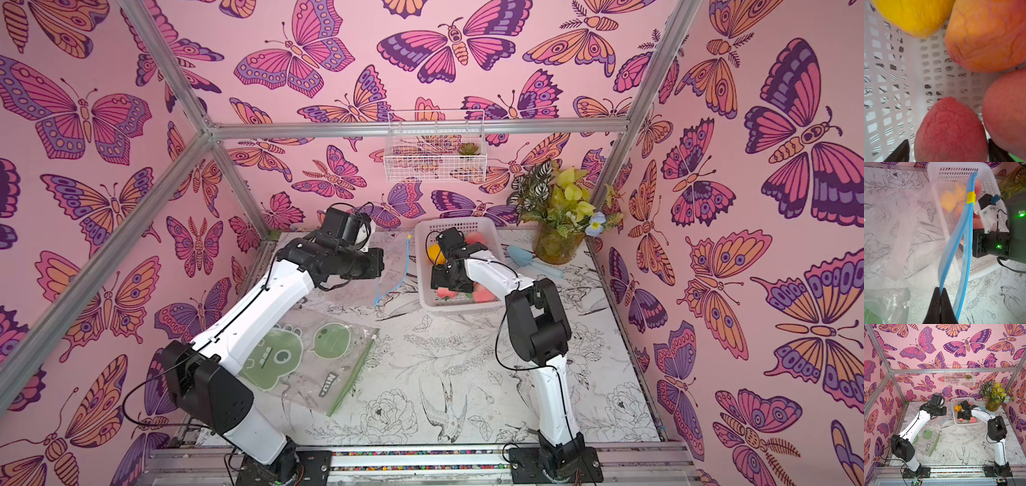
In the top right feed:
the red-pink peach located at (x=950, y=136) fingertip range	2.7 cm
